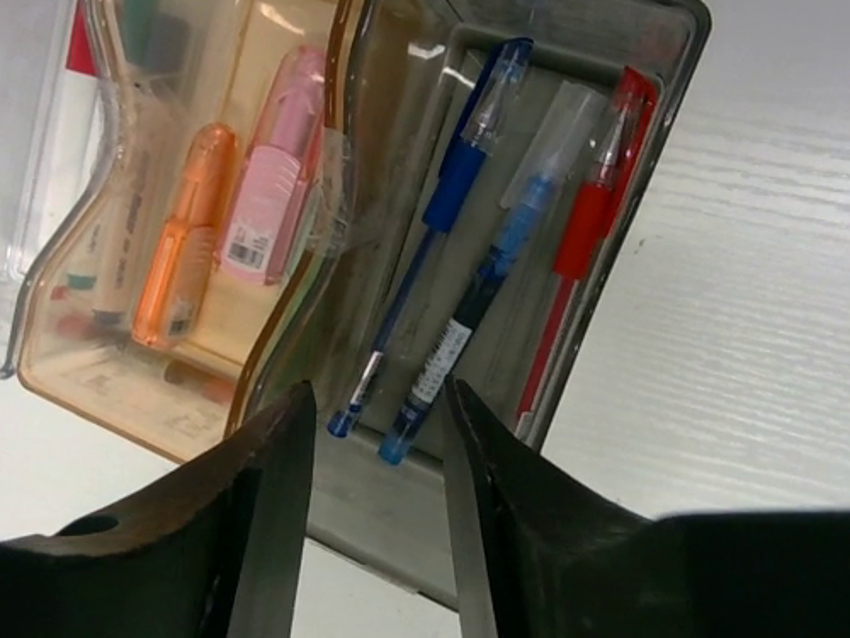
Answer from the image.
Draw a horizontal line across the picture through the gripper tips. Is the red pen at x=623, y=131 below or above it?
above

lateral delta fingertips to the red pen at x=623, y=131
0.073 metres right

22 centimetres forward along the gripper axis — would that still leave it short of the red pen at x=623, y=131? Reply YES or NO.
NO

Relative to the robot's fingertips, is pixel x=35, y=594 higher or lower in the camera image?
lower

